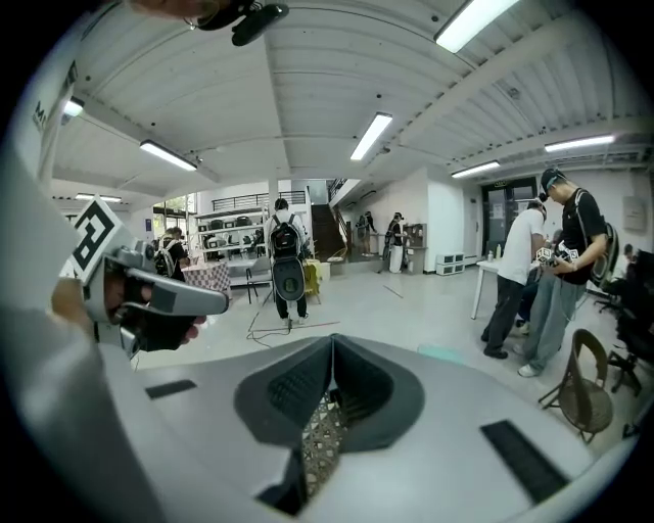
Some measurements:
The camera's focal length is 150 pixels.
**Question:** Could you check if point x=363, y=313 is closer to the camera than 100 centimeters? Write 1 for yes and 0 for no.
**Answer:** 0

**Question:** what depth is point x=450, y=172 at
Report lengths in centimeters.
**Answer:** 326 centimeters

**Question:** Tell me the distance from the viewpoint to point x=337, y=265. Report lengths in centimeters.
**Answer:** 415 centimeters

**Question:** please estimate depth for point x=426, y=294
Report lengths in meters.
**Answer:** 2.53 meters

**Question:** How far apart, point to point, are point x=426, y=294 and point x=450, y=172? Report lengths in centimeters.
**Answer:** 346 centimeters

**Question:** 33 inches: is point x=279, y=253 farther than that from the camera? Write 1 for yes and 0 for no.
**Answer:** 1

